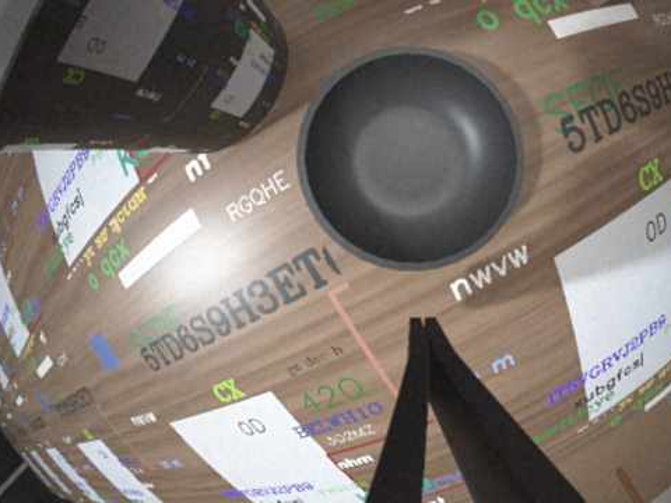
When you look at this picture and think about how far things are from the camera, which would you say is nearer, the surface at column 650, row 447 or the can at column 122, row 80? Answer in a sentence.
Depth-wise, of the surface at column 650, row 447 and the can at column 122, row 80, the nearer is the can at column 122, row 80.

I want to know how far the can at column 122, row 80 is from the surface at column 165, row 268. Answer in a sentence.
The vector from the can at column 122, row 80 to the surface at column 165, row 268 has a length of 119 millimetres.

How far do you reckon the bowl at column 410, row 158 is from the surface at column 650, row 447? Answer in a sentence.
The estimated distance from the surface at column 650, row 447 to the bowl at column 410, row 158 is 2925 millimetres.

What is the distance between the camera and the surface at column 459, row 213? Answer in a sentence.
Seen from the camera, the surface at column 459, row 213 lies at a depth of 110 millimetres.

Tell me how far it is between the surface at column 561, row 463 and the surface at column 459, row 213. Answer in a sentence.
A string stretched from the surface at column 561, row 463 to the surface at column 459, row 213 would measure 207 millimetres.

Identify the one closer to the camera: the bowl at column 410, row 158 or the surface at column 165, row 268. Answer in a sentence.
Of the bowl at column 410, row 158 and the surface at column 165, row 268, the shallower in depth is the bowl at column 410, row 158.

So how far away from us is the surface at column 551, row 140 in this picture? Answer in a sentence.
Seen from the camera, the surface at column 551, row 140 lies at a depth of 102 millimetres.

Give the depth of the surface at column 48, row 159 relative to the camera. Answer in a sentence.
In camera coordinates, the surface at column 48, row 159 has a depth of 148 millimetres.

